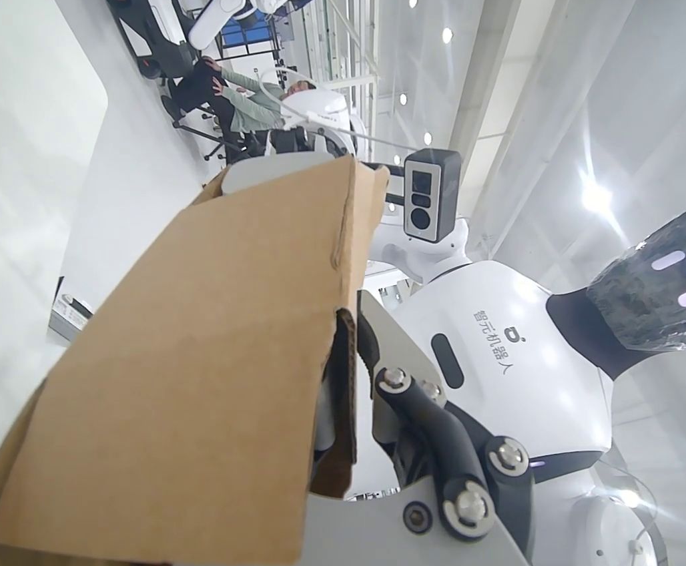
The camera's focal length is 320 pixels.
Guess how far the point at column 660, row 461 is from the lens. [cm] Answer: I'd say 331.4 cm.
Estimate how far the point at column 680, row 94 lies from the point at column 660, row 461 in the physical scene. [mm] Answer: I get 4011 mm.
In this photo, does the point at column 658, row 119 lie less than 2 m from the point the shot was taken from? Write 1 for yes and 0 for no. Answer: 0
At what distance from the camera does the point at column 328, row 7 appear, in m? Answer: That's 5.086 m.
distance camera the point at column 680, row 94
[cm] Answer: 268.0 cm from the camera.
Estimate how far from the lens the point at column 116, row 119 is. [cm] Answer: The depth is 171.7 cm.
